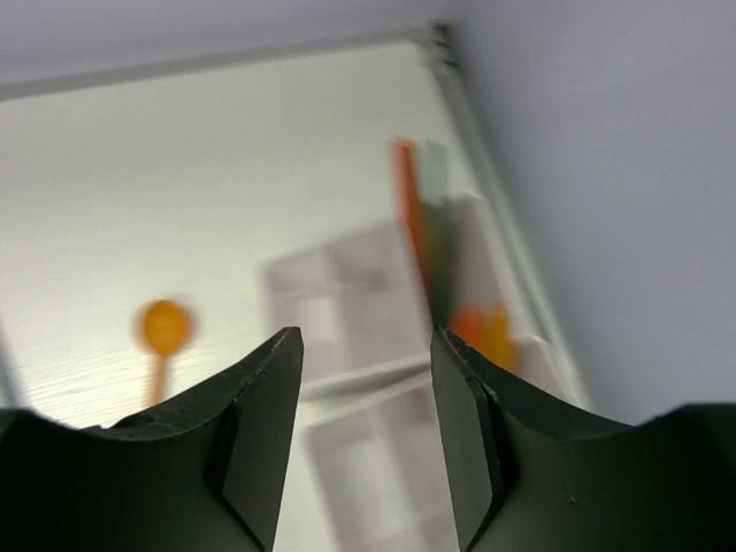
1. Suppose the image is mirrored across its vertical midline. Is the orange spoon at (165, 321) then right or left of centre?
right
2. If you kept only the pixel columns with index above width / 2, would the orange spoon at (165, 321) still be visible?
no
